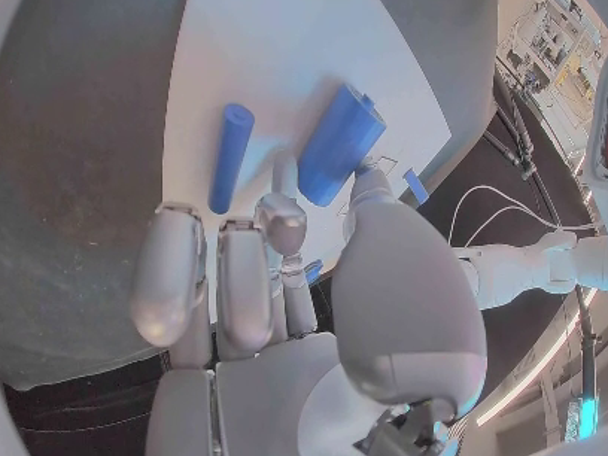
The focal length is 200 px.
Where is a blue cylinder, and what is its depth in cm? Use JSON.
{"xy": [237, 122], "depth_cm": 7.6}
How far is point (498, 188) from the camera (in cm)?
53.3
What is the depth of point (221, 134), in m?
0.080
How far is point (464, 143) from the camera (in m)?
0.412
